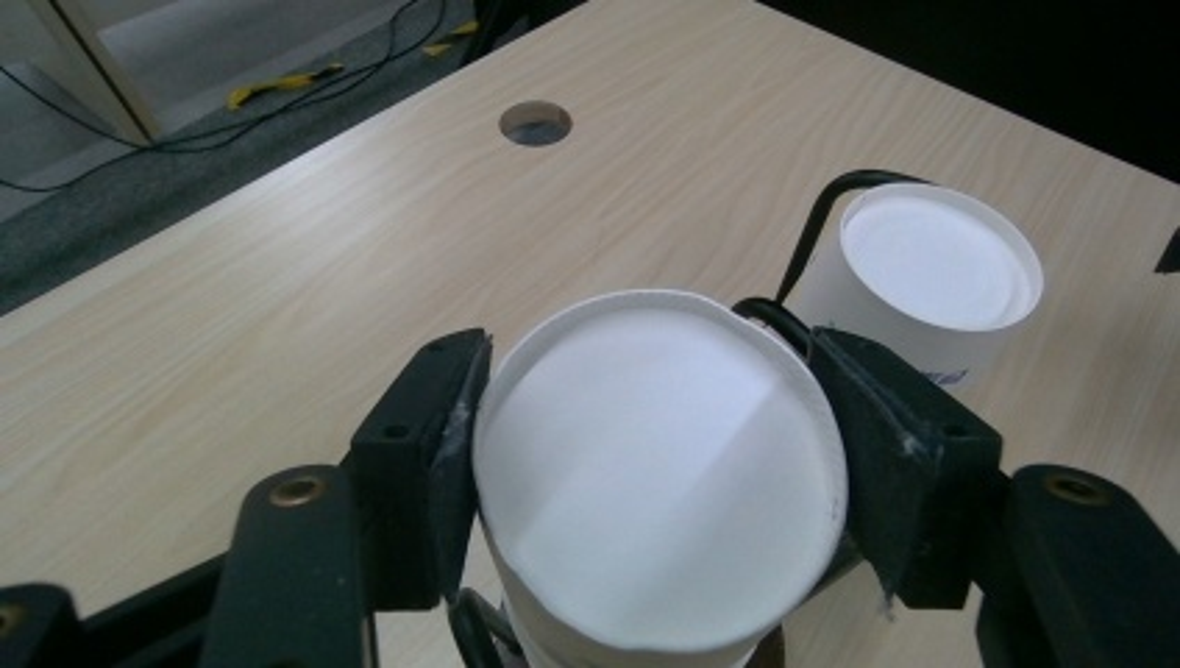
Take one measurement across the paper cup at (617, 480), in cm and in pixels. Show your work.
Physical size: about 4.9 cm
Opposite edges: (477, 480), (844, 480)
Size in pixels = 844 - 477 = 367 px
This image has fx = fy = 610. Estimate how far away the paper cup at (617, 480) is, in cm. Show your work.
Distance = focal length * physical size / size in pixels = 610 * 4.9 / 367 = 8.1 cm
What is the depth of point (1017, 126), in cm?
42.9
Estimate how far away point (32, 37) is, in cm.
112.7
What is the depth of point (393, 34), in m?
1.633
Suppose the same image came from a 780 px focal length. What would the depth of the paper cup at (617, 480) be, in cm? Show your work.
Distance = focal length * physical size / size in pixels = 780 * 4.9 / 367 = 10.4 cm
